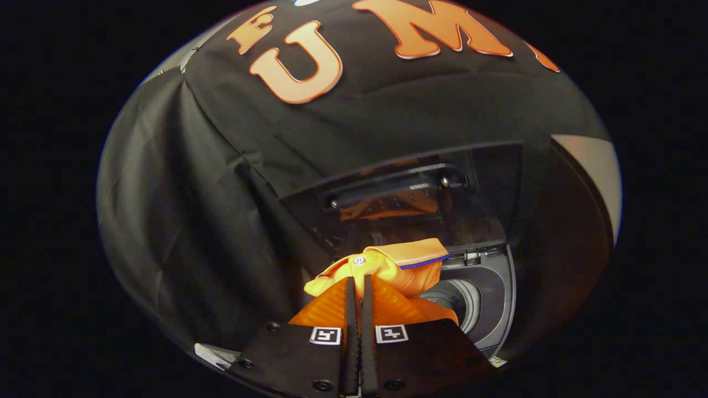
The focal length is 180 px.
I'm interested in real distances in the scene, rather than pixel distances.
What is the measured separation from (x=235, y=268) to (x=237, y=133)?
64.8 cm

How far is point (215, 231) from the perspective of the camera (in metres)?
0.515

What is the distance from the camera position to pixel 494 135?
411mm

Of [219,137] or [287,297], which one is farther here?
[287,297]

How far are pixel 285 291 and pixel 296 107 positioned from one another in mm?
898

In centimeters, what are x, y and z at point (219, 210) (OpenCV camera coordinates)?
(-55.0, 4.2, 54.2)

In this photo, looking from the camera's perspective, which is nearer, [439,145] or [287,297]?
[439,145]

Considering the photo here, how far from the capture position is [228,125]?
0.541 meters

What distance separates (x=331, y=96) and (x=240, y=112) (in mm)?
426

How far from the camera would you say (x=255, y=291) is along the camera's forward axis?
57.7 centimetres

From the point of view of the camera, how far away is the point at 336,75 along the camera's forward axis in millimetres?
401

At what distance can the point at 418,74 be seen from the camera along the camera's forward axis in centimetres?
34.6

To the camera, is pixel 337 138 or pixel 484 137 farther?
pixel 337 138

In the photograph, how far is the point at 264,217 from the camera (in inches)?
27.96

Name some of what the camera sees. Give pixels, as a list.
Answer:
- orange polo shirt (388, 266)
- washing machine (490, 310)
- pale wall strip (594, 160)

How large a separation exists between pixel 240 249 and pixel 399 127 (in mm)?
791

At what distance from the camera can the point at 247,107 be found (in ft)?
1.732

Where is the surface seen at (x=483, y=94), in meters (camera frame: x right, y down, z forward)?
(0.364, -0.360, 0.318)
